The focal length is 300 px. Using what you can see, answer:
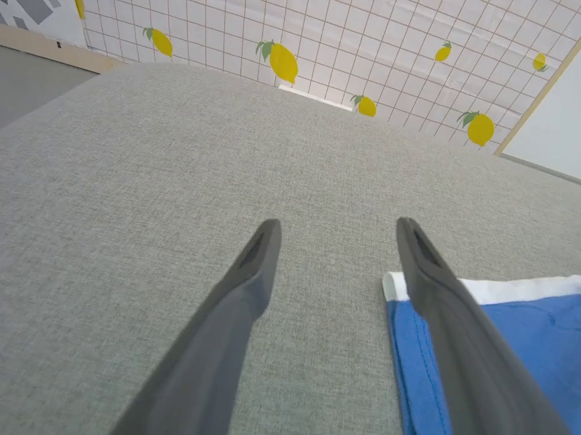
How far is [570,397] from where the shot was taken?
0.146m

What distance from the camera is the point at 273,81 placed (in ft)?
2.761

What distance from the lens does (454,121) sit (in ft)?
2.601

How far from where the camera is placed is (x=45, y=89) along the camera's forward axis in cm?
88.3

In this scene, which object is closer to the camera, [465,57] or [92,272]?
[92,272]

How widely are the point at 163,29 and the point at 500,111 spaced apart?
94.2 centimetres

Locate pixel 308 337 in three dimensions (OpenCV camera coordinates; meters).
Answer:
(0.009, 0.063, 0.158)

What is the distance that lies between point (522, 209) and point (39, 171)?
15.75 inches

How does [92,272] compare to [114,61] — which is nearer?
[92,272]

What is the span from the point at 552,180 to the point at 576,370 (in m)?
0.272

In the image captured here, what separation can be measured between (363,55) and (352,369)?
0.785m

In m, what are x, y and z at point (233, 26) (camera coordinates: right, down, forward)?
(-0.148, -0.494, 0.765)

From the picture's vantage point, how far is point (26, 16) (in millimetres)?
871

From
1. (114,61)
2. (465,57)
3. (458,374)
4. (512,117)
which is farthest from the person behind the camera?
(114,61)

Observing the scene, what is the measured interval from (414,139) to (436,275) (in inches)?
11.52

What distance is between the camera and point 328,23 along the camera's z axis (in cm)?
70.7

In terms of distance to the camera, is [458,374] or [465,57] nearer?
[458,374]

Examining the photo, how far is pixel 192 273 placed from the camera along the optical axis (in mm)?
174

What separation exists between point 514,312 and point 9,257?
0.297 metres

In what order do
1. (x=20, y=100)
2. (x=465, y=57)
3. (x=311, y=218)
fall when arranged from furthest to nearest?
(x=20, y=100)
(x=465, y=57)
(x=311, y=218)

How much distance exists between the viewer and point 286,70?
0.816 metres

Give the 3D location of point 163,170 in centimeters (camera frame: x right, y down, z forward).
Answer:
(-9.2, -3.5, 22.8)

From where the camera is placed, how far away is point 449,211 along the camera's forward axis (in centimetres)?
24.3
